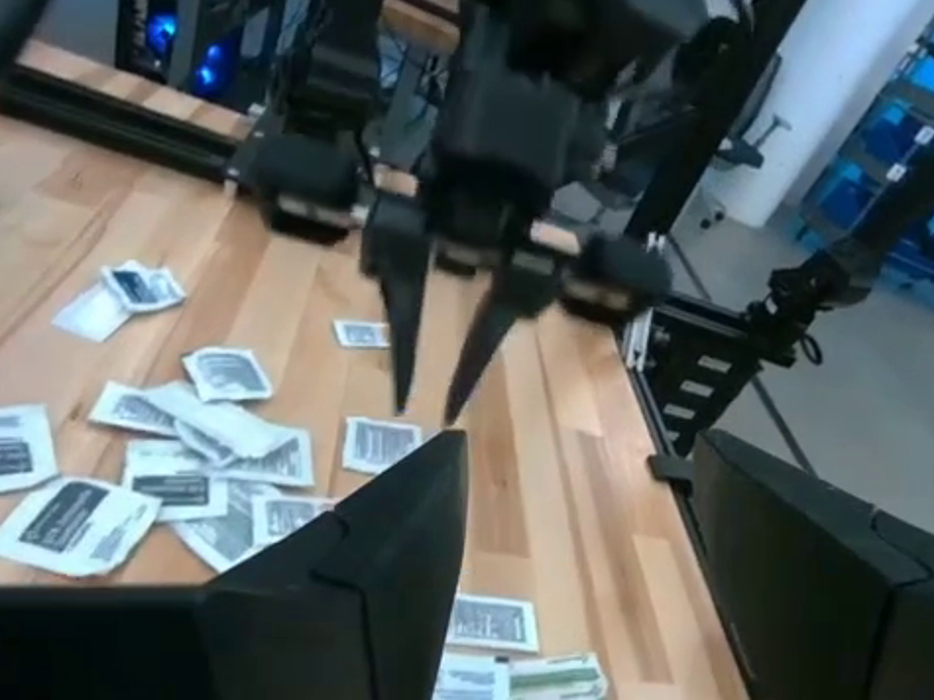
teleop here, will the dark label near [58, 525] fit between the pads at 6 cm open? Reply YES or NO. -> YES.
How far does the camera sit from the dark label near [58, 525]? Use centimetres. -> 30 cm.
